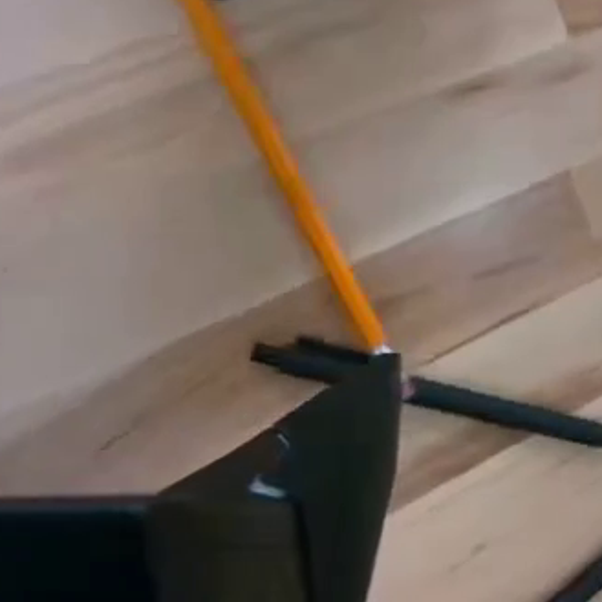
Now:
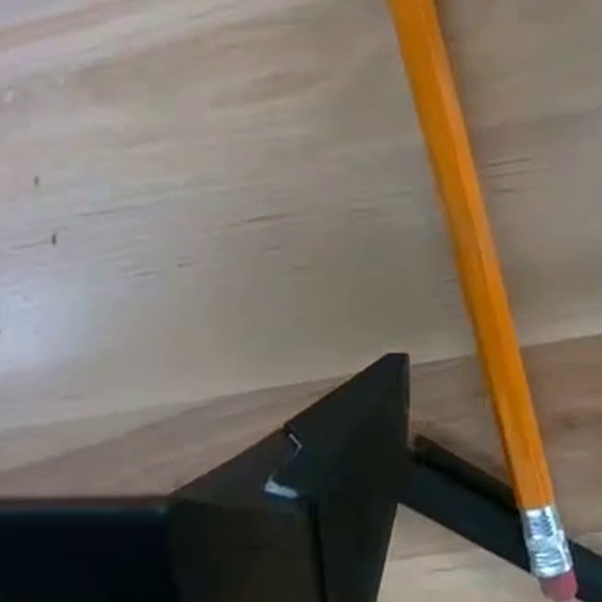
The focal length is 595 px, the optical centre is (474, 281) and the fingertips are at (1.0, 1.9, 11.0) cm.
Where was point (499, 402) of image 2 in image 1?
[346, 300]
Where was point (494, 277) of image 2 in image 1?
[322, 223]
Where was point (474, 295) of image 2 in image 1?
[313, 236]
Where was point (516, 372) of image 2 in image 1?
[350, 275]
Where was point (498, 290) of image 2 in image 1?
[326, 230]
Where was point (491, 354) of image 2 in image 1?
[333, 271]
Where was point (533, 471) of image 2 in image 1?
[375, 330]
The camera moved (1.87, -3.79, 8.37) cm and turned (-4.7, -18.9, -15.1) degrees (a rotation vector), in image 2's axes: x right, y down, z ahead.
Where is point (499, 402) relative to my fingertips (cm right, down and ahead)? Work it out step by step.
Same point in image 1: (346, 300)
Lens distortion: small
Corrected for the turn = (346, 300) rotated by (4.7, 18.9, 15.1) degrees = (548, 244)
Disparity in y = 244 - 402 = -158 px
Pixels from centre = 244 - 281 = -37 px
Depth = (focal length · move down - pixels from centre · move ahead) / disparity = (595 · (-3.79) - (-37) · 8.37) / (-158) = (-2255.05 - (-309.69)) / (-158) = -1945.36 / (-158) = 12.3 cm
Right of the camera = (x - centre x) · depth / focal length = (499 - 474) · 12.3 / 595 = 0.5 cm
Down from the camera = (y - centre y) · depth / focal length = (402 - 281) · 12.3 / 595 = 2.5 cm
From the fingertips = (right, down, depth) - fingertips = (0.5, 2.5, 12.3) - (1.0, 1.9, 11.0) = (-0.5, 0.6, 1.3) cm
Is that point where the fingertips would close? maybe
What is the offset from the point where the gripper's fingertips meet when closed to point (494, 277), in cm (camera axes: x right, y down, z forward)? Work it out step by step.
Same point in image 1: (322, 223)
Lens distortion: small
Corrected for the turn = (322, 223) rotated by (4.7, 18.9, 15.1) degrees = (545, 164)
Disparity in y = 164 - 277 = -113 px
Pixels from centre = 164 - 281 = -117 px
Depth = (focal length · move down - pixels from centre · move ahead) / disparity = (595 · (-3.79) - (-117) · 8.37) / (-113) = (-2255.05 - (-979.29)) / (-113) = -1275.76 / (-113) = 11.3 cm
Right of the camera = (x - centre x) · depth / focal length = (494 - 474) · 11.3 / 595 = 0.4 cm
Down from the camera = (y - centre y) · depth / focal length = (277 - 281) · 11.3 / 595 = -0.1 cm
From the fingertips = (right, down, depth) - fingertips = (0.4, -0.1, 11.3) - (1.0, 1.9, 11.0) = (-0.6, -2.0, 0.3) cm
Is that point where the fingertips would close? maybe
